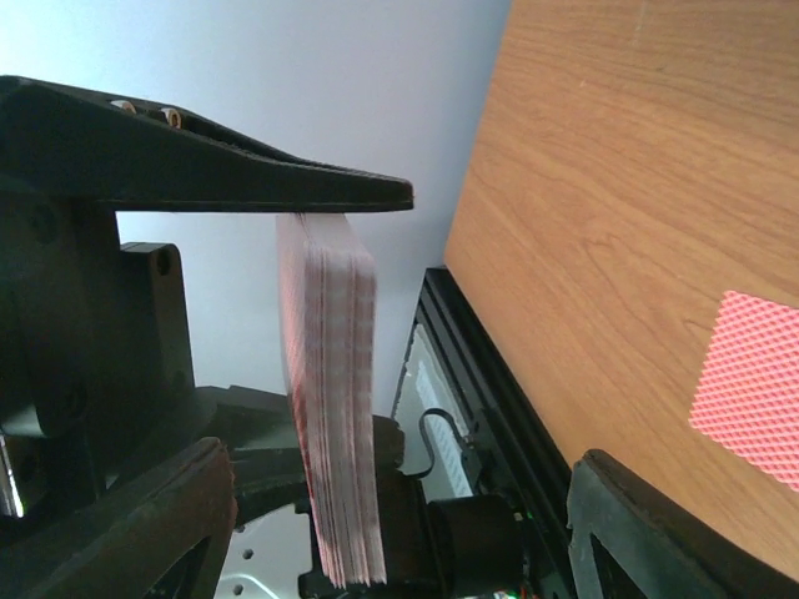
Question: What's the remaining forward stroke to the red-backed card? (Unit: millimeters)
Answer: around 86 mm

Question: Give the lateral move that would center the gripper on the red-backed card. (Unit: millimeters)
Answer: 135 mm right

